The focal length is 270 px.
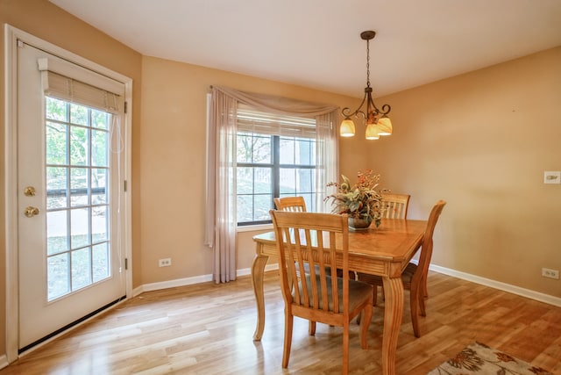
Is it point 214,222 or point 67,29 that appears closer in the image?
point 67,29

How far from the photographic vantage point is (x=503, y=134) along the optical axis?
3045 millimetres

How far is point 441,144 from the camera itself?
3.62 meters

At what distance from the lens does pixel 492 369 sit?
1721 mm

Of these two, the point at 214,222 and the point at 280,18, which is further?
the point at 214,222

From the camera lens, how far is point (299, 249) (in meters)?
1.56

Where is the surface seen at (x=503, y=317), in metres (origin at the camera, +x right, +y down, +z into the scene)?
(2.00, 1.16, 2.41)

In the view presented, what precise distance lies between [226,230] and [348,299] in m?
1.93

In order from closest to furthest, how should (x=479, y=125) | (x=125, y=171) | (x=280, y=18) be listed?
(x=280, y=18) → (x=125, y=171) → (x=479, y=125)

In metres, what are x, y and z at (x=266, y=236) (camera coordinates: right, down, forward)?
(-0.10, 0.37, 2.01)

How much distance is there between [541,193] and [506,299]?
115 centimetres

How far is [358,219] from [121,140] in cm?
237

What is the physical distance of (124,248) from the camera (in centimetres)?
269

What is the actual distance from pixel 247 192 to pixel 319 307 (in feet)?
7.09

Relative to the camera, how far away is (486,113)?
3.17 m

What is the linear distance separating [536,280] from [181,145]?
161 inches

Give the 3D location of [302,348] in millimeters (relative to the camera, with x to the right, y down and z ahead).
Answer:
(161, 1156, 1936)

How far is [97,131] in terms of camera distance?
2416 millimetres

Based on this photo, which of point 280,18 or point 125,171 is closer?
point 280,18

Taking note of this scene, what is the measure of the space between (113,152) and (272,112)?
189 cm

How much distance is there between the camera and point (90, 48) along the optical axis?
2.33m

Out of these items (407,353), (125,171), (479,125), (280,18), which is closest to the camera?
(407,353)

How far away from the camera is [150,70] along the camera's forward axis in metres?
2.92
